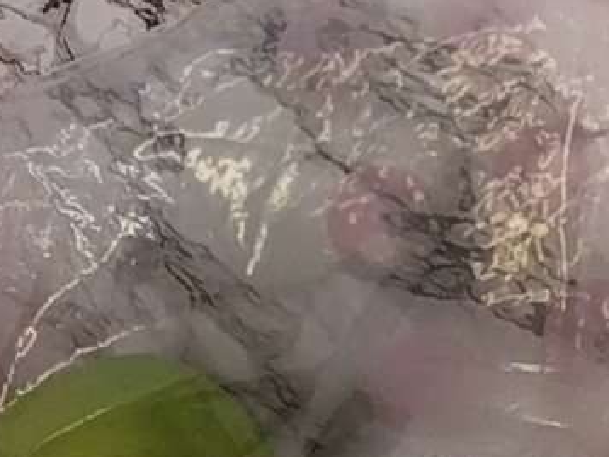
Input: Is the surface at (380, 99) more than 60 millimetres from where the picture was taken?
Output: Yes
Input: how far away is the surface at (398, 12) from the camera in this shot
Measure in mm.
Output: Depth: 137 millimetres.
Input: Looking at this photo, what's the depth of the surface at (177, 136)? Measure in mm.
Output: Maybe 150 millimetres.
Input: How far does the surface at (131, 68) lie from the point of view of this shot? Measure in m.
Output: 0.155 metres from the camera.
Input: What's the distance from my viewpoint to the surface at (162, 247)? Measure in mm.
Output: I'd say 149 millimetres.
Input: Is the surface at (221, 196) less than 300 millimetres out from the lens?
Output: Yes
